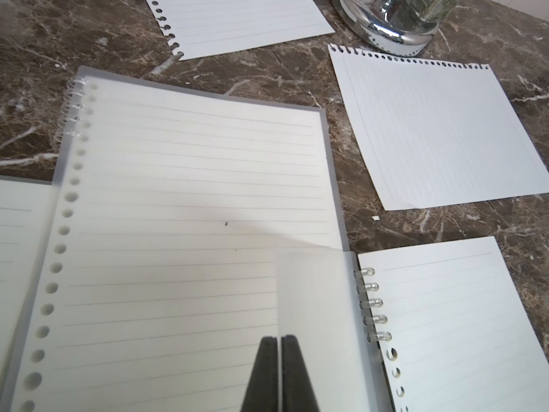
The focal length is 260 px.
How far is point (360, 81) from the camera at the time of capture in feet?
0.892

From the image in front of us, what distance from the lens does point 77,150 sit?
0.533 feet

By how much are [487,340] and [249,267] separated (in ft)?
0.621

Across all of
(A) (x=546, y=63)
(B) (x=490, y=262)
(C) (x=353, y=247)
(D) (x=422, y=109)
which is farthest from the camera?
(A) (x=546, y=63)

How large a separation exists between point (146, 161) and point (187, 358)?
0.379ft

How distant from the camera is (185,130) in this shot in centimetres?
19.2

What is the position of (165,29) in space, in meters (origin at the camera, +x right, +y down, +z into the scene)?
(-0.094, -0.142, 0.226)

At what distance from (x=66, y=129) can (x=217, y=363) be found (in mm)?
160

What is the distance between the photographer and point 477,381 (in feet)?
0.613

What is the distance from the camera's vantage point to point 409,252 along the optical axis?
0.208 meters

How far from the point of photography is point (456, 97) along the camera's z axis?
12.20 inches

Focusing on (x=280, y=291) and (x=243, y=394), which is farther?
(x=280, y=291)

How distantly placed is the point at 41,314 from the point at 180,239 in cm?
7.3

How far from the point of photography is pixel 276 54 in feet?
0.833

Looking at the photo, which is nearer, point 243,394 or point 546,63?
point 243,394

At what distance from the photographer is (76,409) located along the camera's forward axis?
126 millimetres

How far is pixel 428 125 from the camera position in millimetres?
277

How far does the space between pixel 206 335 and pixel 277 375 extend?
3.45 inches

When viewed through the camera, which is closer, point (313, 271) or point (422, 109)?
point (313, 271)

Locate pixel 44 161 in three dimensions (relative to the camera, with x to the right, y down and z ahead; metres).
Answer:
(-0.143, -0.026, 0.165)

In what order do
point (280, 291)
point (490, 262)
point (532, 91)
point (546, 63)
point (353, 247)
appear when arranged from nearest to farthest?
point (280, 291) < point (353, 247) < point (490, 262) < point (532, 91) < point (546, 63)

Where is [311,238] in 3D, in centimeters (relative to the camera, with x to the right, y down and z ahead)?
(2.7, 2.2, 19.0)

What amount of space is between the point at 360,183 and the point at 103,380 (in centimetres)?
20.8
